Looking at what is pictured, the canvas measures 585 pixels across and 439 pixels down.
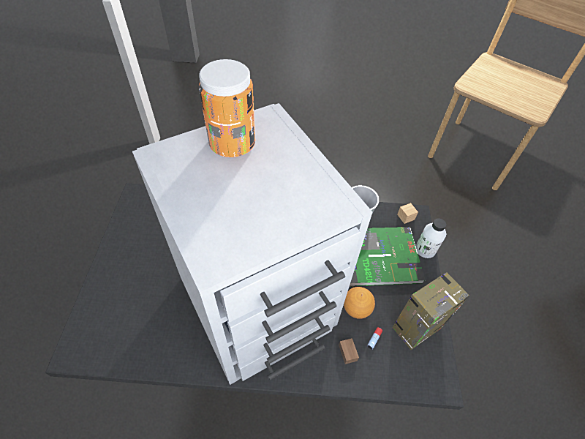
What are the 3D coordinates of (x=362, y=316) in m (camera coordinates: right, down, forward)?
(0.157, 0.218, 0.905)

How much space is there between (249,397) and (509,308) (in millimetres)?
1158

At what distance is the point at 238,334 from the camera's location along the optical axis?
637mm

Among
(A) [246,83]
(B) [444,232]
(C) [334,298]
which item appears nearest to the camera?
(A) [246,83]

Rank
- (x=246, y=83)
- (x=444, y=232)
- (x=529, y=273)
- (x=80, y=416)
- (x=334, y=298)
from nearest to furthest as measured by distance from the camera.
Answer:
(x=246, y=83), (x=334, y=298), (x=444, y=232), (x=80, y=416), (x=529, y=273)

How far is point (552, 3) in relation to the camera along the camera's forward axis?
1.814 metres

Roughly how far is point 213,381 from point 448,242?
144.7cm

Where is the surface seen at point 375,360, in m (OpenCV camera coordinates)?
(0.182, 0.309, 0.885)

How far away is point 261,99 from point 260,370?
2.023 m

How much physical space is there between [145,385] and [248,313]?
3.656 feet

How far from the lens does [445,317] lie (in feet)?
2.721

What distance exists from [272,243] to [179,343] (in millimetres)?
472

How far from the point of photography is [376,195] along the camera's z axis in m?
1.065

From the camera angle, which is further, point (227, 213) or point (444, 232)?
point (444, 232)

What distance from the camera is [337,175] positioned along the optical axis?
2.079 ft

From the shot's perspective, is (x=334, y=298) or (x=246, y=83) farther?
(x=334, y=298)

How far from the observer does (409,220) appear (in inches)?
43.71

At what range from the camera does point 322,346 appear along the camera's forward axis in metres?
0.834

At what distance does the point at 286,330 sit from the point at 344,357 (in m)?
0.285

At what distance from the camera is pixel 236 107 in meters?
0.570

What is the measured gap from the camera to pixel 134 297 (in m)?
0.954

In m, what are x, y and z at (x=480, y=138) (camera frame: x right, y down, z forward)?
(1.117, -0.481, 2.402)

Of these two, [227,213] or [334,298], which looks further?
[334,298]
